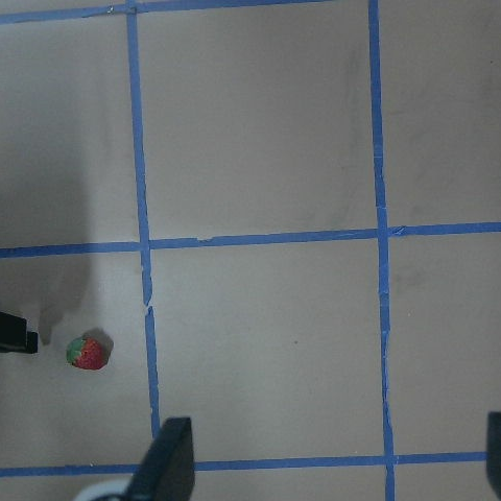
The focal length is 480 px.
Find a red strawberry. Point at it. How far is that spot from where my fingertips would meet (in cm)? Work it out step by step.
Where the fingertips would meet: at (336, 426), depth ≈ 16.0 cm
Red strawberry: at (86, 354), depth ≈ 47.5 cm
Ahead = object depth - fingertip depth = 47.5 - 16.0 = 31.5 cm
Right of the fingertips ≈ -22.2 cm
Down from the fingertips ≈ 4.3 cm
Distance = √(ahead² + right² + down²) = √(31.5² + (-22.2)² + 4.3²) = 38.8 cm
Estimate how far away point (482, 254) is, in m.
0.487
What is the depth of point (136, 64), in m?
0.484
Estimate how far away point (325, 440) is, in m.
0.502
